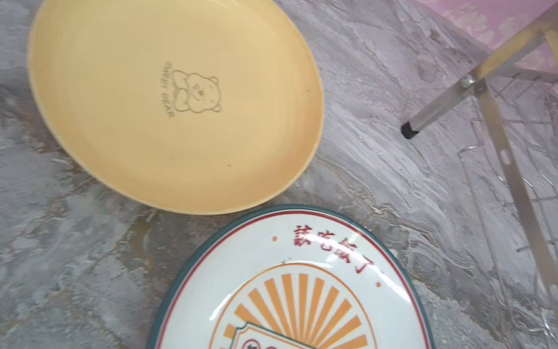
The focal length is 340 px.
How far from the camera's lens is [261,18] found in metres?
0.299

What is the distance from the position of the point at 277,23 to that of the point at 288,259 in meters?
0.187

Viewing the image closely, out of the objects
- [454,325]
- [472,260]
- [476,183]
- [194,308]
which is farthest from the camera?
[476,183]

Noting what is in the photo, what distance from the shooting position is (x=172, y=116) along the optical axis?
0.254 meters

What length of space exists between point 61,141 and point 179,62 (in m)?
0.109

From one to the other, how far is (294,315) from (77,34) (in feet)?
0.762

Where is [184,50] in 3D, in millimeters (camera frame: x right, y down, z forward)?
(-75, -91, 276)

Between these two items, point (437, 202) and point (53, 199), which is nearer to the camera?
point (53, 199)

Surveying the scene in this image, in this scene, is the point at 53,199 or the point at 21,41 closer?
the point at 53,199

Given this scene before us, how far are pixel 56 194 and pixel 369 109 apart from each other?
0.885 ft

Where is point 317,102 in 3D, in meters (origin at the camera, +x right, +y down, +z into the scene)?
(0.032, -0.055, 0.282)

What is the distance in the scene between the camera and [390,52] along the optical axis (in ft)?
1.262

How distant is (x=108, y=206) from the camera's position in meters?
0.221

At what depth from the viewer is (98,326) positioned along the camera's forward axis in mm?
196

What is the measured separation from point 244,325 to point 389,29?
341 mm

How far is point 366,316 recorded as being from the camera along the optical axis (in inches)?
9.97

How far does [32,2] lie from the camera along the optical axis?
251mm

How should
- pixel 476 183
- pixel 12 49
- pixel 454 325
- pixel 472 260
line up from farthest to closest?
pixel 476 183, pixel 472 260, pixel 454 325, pixel 12 49

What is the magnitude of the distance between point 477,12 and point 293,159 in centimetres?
38.4

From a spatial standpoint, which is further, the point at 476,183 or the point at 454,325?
the point at 476,183

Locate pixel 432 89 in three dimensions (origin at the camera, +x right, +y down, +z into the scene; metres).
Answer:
(0.176, -0.090, 0.389)

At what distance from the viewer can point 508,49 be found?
0.249 m

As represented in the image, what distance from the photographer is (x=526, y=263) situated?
34.9cm
